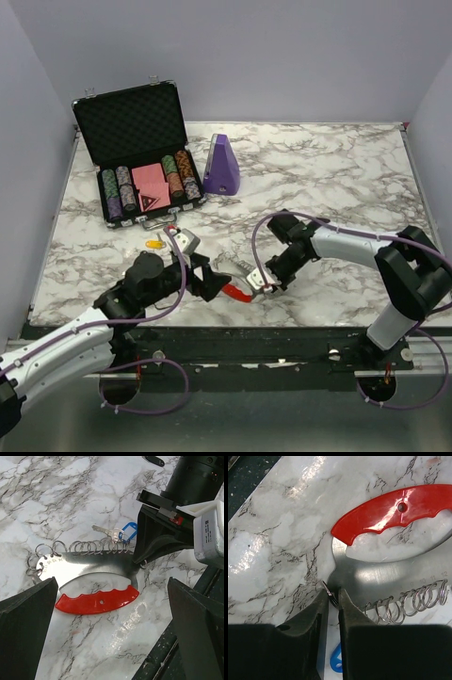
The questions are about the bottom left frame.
With respect to the gripper, is the blue-tagged key at (x=127, y=530) located on the left or on the right?
[1] left
[2] right
2
can u tell if the black key at (x=154, y=458) is left or right of gripper
[1] right
[2] left
1
